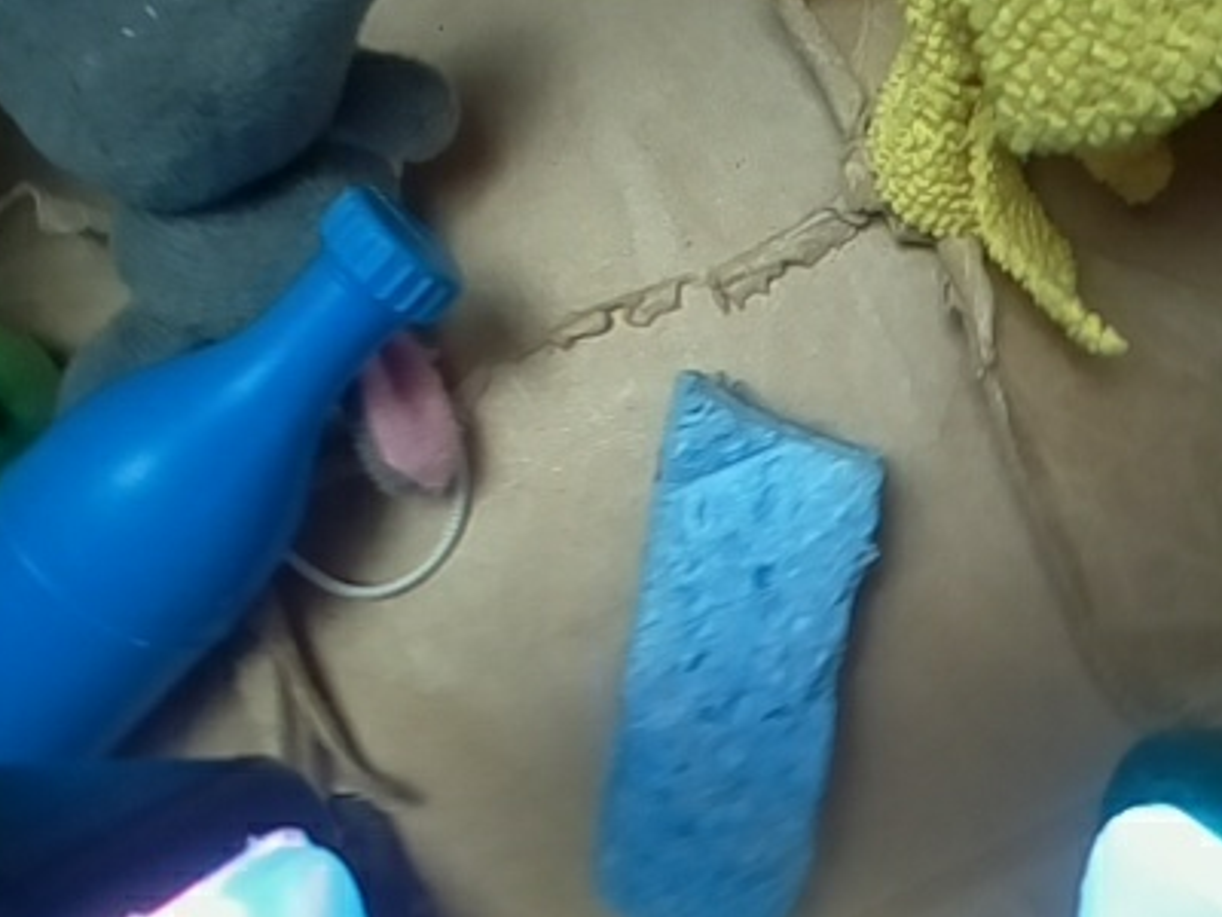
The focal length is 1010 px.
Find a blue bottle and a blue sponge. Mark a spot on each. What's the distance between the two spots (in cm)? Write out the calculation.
Blue bottle: pixel (129, 539), depth: about 11.6 cm
Blue sponge: pixel (768, 508), depth: about 12.1 cm
Gap across the image: about 7.5 cm
Depth gap = 12.1 - 11.6 = 0.5 cm
Total distance = sqrt(gap across the image^2 + depth gap^2) = sqrt(7.5^2 + 0.5^2) = 7.5 cm
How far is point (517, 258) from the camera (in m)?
0.15
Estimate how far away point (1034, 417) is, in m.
0.13
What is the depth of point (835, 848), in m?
0.14
